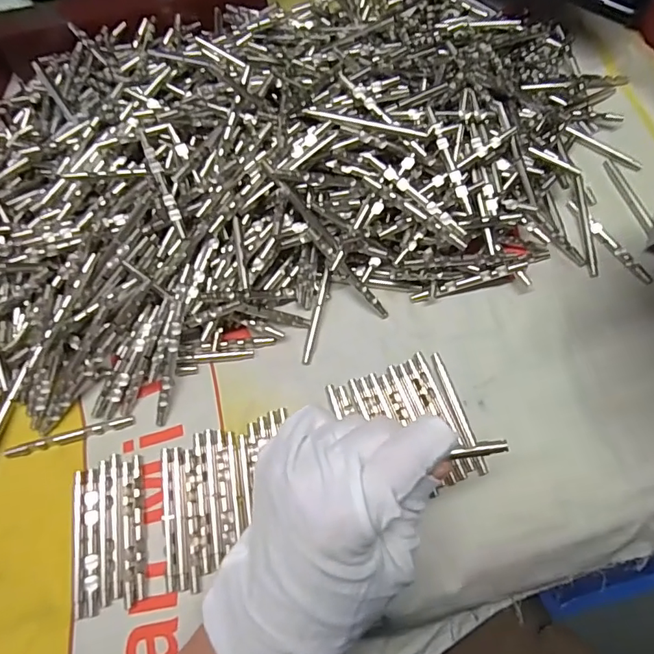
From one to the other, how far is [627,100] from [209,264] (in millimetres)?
315

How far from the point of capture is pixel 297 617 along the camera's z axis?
0.192 meters

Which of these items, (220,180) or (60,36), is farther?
(60,36)

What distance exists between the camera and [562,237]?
307mm

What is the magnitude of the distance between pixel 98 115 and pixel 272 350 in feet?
0.562

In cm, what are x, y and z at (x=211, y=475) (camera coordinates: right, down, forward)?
(-6.1, 7.9, 26.1)

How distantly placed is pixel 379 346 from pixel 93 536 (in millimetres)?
182

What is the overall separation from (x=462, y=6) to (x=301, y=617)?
41.1 centimetres

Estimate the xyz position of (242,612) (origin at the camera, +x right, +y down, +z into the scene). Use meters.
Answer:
(-0.035, 0.117, 0.203)

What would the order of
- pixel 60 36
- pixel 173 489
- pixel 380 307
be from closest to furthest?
pixel 173 489, pixel 380 307, pixel 60 36

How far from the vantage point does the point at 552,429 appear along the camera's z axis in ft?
0.885

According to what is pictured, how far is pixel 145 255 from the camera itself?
273mm

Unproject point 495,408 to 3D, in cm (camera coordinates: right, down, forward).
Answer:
(9.3, 4.5, 27.4)

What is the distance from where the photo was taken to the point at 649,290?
0.983ft

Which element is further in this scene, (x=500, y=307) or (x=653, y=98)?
(x=653, y=98)

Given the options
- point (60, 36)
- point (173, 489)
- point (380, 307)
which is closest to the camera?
point (173, 489)

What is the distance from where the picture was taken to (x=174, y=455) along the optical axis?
10.42 inches

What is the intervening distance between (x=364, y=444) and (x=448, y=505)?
9.4cm

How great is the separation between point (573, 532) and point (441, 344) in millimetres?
116

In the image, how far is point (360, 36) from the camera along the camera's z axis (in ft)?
0.974

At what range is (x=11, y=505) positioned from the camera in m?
0.259

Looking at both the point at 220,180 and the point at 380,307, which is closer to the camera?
the point at 220,180

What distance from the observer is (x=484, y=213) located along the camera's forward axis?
286 mm
